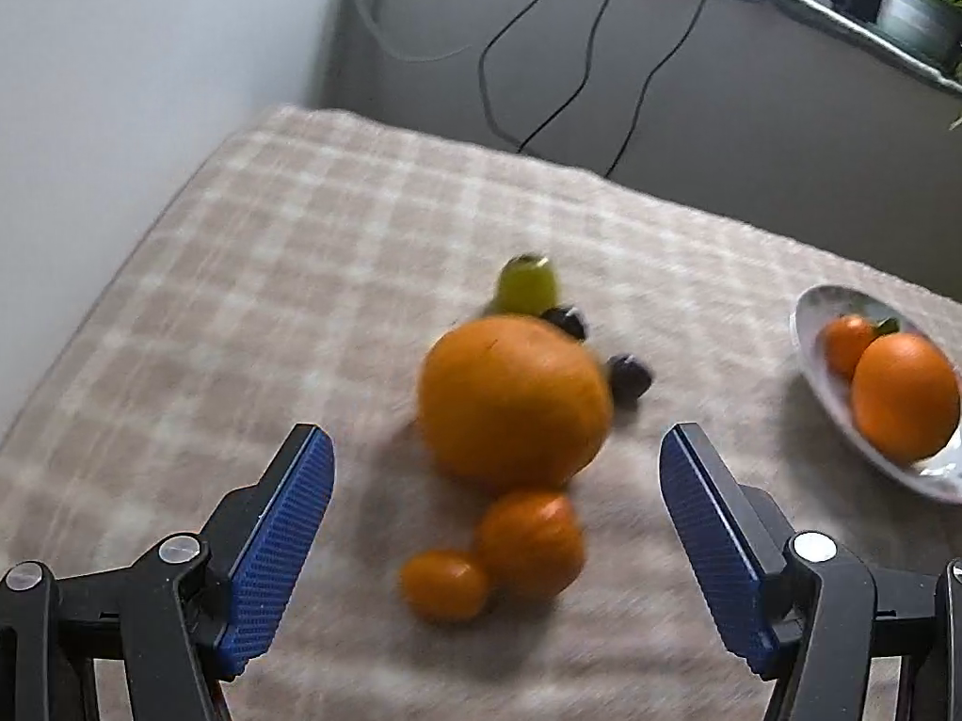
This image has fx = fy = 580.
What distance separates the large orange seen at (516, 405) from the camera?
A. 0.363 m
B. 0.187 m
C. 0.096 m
B.
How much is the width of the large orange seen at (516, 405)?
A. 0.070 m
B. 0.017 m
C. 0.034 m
A.
